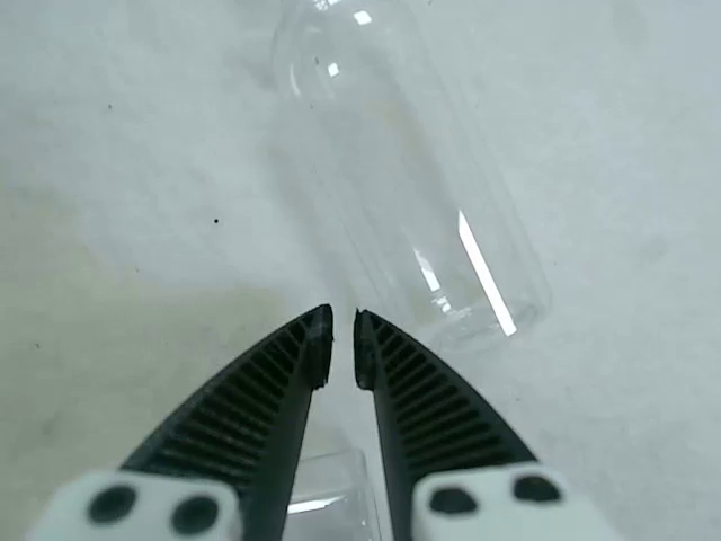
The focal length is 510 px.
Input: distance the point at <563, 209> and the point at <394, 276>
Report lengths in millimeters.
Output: approx. 57 millimeters
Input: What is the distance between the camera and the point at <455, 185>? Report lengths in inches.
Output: approx. 6.1 inches
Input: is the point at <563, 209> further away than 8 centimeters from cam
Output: yes
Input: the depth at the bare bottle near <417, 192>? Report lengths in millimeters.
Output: approx. 155 millimeters
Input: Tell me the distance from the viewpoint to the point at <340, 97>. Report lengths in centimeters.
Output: approx. 15.1 centimeters
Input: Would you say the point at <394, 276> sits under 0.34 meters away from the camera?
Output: yes
